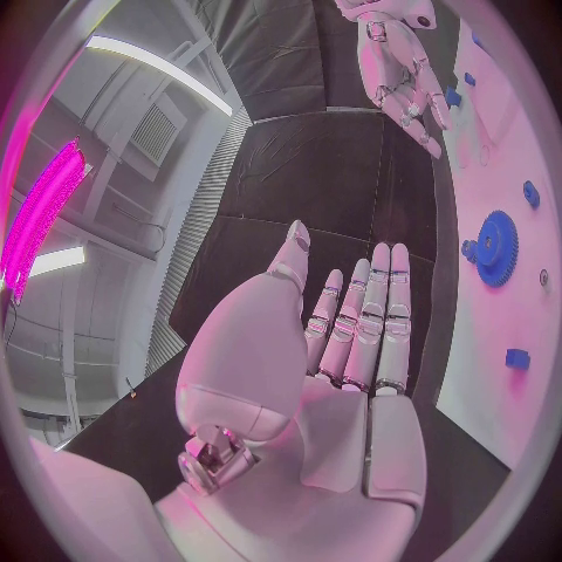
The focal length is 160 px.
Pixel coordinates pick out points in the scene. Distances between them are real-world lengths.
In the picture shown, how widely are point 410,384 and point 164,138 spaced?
2.46 metres

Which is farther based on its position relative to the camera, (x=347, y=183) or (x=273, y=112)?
(x=273, y=112)

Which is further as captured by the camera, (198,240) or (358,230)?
(198,240)

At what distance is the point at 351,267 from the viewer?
617 mm

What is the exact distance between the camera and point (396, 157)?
60.4cm

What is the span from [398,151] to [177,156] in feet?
6.46

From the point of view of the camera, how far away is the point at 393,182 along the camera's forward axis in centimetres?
59.6

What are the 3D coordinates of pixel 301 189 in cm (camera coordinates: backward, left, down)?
(-79.3, -9.6, -40.0)

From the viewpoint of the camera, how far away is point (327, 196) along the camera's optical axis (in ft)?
2.38

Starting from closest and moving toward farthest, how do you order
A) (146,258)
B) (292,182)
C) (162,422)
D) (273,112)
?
1. (162,422)
2. (292,182)
3. (273,112)
4. (146,258)

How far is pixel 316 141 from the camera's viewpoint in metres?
0.82

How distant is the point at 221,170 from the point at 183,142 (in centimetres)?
73.9

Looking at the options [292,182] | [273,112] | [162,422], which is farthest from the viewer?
[273,112]

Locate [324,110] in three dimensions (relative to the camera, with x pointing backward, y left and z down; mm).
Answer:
(-850, -291, -970)

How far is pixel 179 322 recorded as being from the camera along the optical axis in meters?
0.96

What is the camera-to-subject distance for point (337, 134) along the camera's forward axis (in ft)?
2.53

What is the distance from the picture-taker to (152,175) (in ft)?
4.00

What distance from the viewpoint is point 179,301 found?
1.01 meters

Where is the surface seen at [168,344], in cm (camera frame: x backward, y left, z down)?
(-107.9, 95.9, 41.4)

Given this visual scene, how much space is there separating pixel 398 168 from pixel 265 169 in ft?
2.58

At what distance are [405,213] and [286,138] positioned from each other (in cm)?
83.8

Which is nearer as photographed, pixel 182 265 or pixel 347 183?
pixel 347 183

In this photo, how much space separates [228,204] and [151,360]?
1.40 meters
